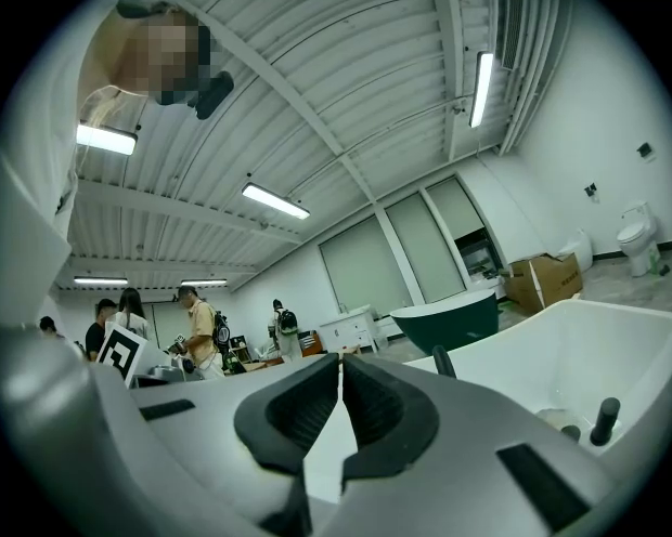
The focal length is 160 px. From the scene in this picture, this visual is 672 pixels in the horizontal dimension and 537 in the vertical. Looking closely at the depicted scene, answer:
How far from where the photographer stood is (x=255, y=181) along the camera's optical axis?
6.534 feet

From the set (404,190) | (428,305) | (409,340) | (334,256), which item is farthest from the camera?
(334,256)

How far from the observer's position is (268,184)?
214.2 cm

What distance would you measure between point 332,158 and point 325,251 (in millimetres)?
2198

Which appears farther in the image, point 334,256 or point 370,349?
point 334,256

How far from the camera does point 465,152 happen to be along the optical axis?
7.344 ft

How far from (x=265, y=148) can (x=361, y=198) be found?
2108 millimetres

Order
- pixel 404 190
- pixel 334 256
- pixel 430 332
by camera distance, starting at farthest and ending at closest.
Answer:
pixel 334 256 > pixel 404 190 > pixel 430 332

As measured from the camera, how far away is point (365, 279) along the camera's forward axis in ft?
11.27

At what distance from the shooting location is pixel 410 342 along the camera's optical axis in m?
2.45

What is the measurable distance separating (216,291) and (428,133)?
6.73 m

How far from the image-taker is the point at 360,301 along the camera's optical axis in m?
3.46

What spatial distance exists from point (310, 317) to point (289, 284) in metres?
1.08

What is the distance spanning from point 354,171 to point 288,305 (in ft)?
11.84

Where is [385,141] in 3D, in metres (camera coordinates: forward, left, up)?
(1.977, -0.704, 1.858)

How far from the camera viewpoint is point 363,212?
3459 mm

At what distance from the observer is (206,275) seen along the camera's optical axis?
3.77 meters

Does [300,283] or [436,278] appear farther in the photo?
[300,283]

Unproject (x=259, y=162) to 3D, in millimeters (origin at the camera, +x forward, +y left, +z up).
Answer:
(1744, 959, 1318)

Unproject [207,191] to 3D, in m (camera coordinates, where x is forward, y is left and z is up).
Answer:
(1.765, 1.725, 1.040)

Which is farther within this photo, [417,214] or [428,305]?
[417,214]

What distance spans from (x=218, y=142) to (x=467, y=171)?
4.02m

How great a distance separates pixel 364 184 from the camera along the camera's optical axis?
2.60m
